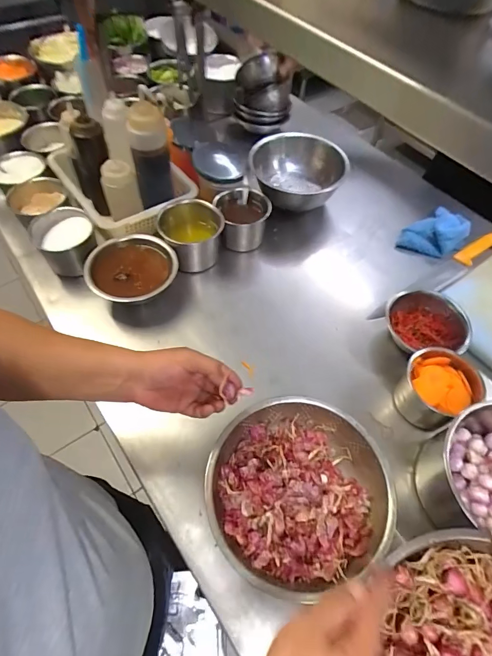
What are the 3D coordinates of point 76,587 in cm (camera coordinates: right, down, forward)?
(-14.3, 21.9, 30.8)

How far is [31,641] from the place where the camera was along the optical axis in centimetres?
26.0

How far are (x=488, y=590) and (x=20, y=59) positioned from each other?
1602 mm

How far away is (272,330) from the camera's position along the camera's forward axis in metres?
0.761

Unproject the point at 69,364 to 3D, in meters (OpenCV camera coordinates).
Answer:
(-0.204, 0.042, 0.422)

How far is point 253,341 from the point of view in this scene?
744mm

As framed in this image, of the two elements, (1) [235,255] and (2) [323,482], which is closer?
(2) [323,482]

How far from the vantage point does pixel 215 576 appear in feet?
1.702

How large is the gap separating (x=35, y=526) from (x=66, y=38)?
4.393 feet

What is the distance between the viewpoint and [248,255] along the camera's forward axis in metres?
0.860

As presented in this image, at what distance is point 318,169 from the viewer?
0.959 meters

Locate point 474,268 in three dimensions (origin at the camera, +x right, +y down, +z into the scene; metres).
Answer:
(0.522, -0.137, 0.835)

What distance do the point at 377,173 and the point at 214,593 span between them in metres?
1.019

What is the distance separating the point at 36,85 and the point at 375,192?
1027 mm

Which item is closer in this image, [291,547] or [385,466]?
[291,547]

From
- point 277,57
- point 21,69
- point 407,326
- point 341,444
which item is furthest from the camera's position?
point 21,69

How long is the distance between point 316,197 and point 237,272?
0.249 m

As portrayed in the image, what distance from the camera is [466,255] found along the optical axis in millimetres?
854

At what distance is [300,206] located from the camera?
85.0 cm

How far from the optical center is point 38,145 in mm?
963

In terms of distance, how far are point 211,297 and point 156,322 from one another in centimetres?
12.9

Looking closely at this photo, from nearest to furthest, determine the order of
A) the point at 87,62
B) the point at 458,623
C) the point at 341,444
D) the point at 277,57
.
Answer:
the point at 458,623 < the point at 341,444 < the point at 87,62 < the point at 277,57

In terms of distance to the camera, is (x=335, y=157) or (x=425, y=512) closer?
(x=425, y=512)
